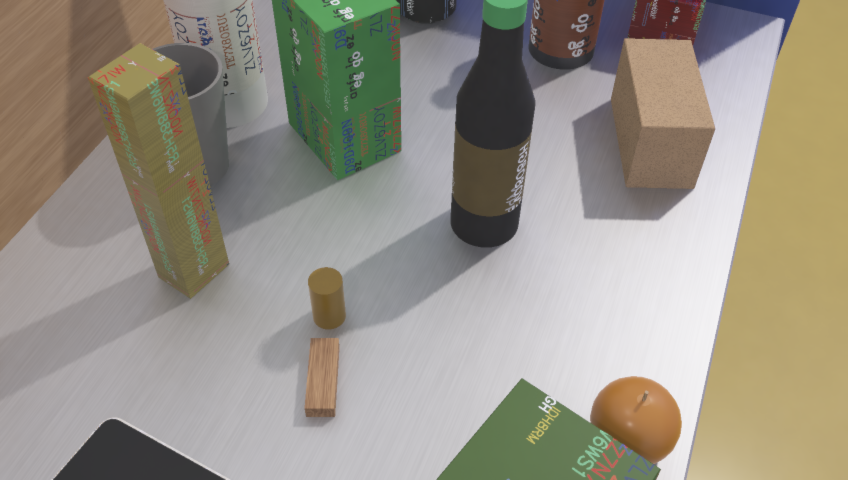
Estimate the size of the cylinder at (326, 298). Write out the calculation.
Actual size ~ 5.0 cm
Edge pixels: (324, 267), (329, 328)
Size in the image = sqrt((329 - 324)**2 + (328 - 267)**2) = 61 px
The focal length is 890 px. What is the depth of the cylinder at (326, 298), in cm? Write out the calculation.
Depth = focal length * actual size / size in the image = 890 * 5.0 / 61 = 73.0 cm
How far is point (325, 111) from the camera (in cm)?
75.4
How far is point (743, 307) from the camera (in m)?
1.652
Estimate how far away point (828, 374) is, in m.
1.559
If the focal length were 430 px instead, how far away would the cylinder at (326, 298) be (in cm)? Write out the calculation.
Depth = focal length * actual size / size in the image = 430 * 5.0 / 61 = 35.2 cm
